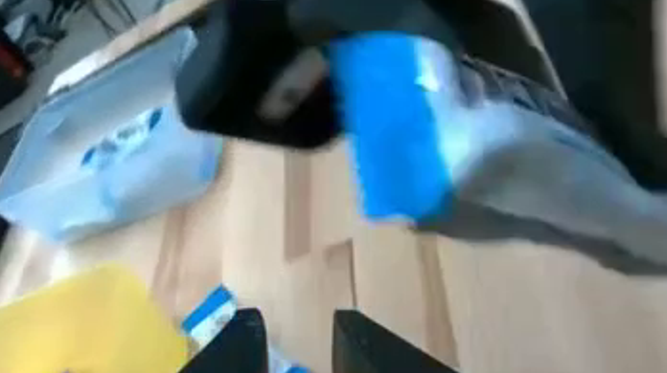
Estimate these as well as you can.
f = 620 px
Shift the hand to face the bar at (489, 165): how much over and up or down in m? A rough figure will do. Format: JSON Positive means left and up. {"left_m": -0.02, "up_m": 0.03}
